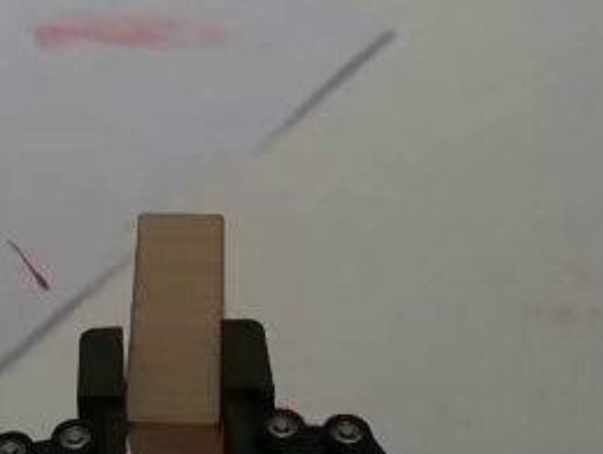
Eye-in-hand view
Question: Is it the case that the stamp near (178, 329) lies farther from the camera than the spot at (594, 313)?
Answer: nope

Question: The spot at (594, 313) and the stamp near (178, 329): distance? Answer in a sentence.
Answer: The straight-line distance between the spot at (594, 313) and the stamp near (178, 329) is 16.5 cm.

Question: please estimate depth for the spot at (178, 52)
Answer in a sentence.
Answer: The camera is separated from the spot at (178, 52) by 33.6 cm.

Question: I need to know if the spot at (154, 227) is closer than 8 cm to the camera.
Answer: nope

